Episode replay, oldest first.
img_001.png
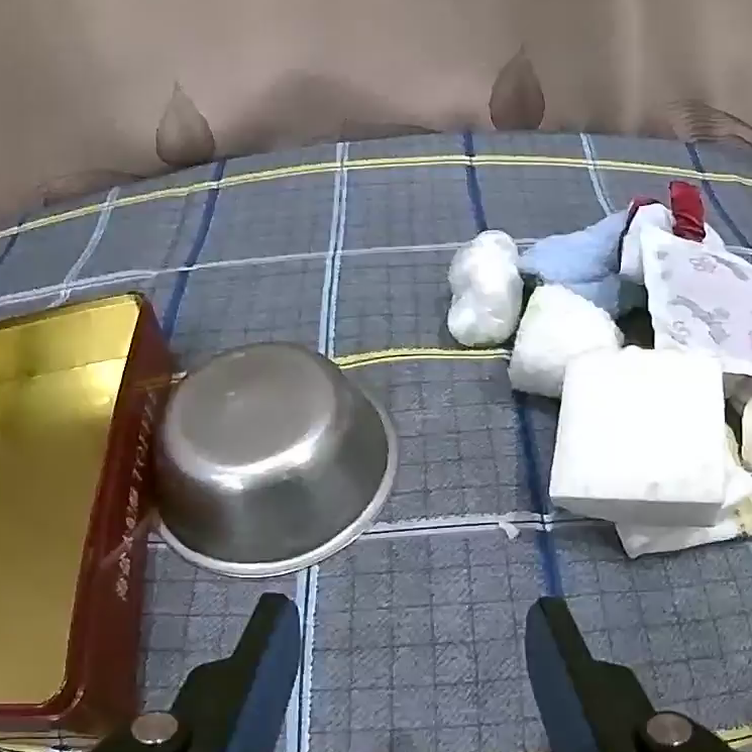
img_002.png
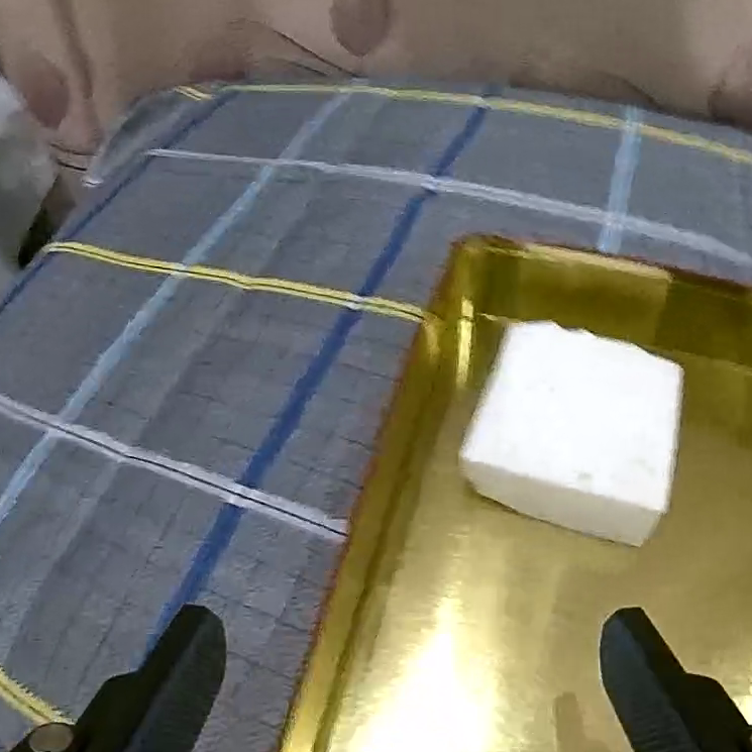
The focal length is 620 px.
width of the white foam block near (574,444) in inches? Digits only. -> 2.8
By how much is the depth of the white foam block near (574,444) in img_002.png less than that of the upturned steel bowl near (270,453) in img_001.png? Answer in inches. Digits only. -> 1.9
